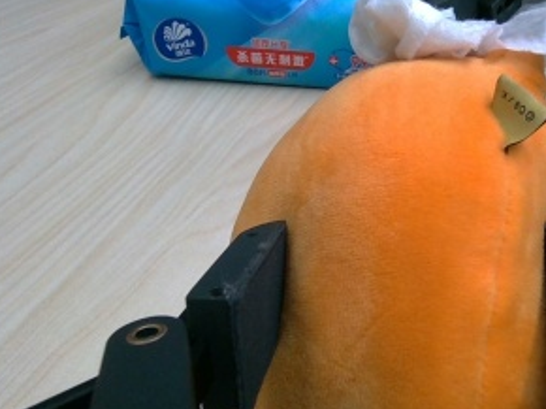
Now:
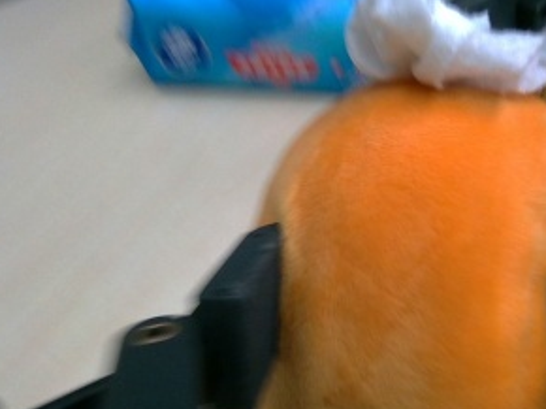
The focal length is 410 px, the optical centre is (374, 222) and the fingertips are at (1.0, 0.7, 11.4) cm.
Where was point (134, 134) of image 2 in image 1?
[135, 126]
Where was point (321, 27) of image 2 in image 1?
[318, 22]
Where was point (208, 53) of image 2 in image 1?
[207, 47]
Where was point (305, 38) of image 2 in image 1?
[303, 32]
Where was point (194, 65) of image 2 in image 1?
[194, 58]
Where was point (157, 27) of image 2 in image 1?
[158, 22]
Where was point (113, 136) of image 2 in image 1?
[115, 128]
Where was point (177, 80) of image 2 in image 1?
[176, 73]
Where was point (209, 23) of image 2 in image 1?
[209, 18]
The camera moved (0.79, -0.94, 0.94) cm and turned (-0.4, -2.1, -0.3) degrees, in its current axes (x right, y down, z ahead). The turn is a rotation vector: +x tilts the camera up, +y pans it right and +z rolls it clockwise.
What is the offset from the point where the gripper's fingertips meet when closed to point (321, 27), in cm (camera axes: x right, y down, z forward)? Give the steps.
Match in image 1: (318, 22)
Lens distortion: small
Without the rotation = (318, 22) rotated by (0.4, 2.1, 0.3) degrees = (334, 19)
Parallax in x = 334 - 321 = 13 px
Pixels from centre = 334 - 374 = -40 px
Depth = (focal length * move right - pixels from centre * move ahead) / parallax = (410 * 0.79 - (-40) * 0.94) / 13 = (323.9 - (-37.6)) / 13 = 361.5 / 13 = 27.8 cm
Right of the camera = (x - centre x) * depth / focal length = (321 - 374) * 27.8 / 410 = -3.6 cm
Down from the camera = (y - centre y) * depth / focal length = (27 - 222) * 27.8 / 410 = -13.2 cm
Offset = (right, down, depth) - fingertips = (-3.6, -13.2, 27.8) - (1.0, 0.7, 11.4) = (-4.6, -13.9, 16.4) cm
Between the fingers? no
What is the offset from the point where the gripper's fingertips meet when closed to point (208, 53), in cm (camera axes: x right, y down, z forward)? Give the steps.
Match in image 1: (207, 47)
Lens distortion: small
Without the rotation = (207, 47) rotated by (0.4, 2.1, 0.3) degrees = (225, 45)
Parallax in x = 225 - 208 = 17 px
Pixels from centre = 225 - 374 = -149 px
Depth = (focal length * move right - pixels from centre * move ahead) / parallax = (410 * 0.79 - (-149) * 0.94) / 17 = (323.9 - (-140.06)) / 17 = 463.96 / 17 = 27.3 cm
Right of the camera: about -11.2 cm
Down from the camera: about -11.4 cm
Offset = (right, down, depth) - fingertips = (-11.2, -11.4, 27.3) - (1.0, 0.7, 11.4) = (-12.2, -12.1, 15.9) cm
Between the fingers? no
